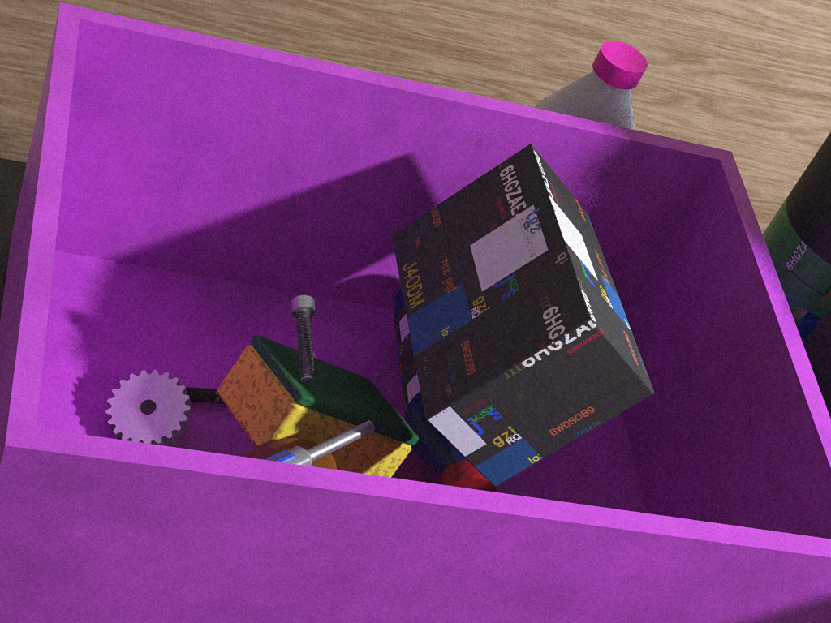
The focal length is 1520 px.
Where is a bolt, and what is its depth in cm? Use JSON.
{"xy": [303, 317], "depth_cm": 79.6}
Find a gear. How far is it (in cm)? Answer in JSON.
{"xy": [145, 400], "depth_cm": 81.8}
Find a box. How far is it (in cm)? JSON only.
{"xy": [515, 319], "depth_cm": 74.6}
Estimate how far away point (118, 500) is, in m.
0.617
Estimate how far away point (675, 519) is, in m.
0.679
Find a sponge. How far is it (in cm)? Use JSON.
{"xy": [314, 407], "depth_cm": 77.5}
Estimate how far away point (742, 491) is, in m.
0.814
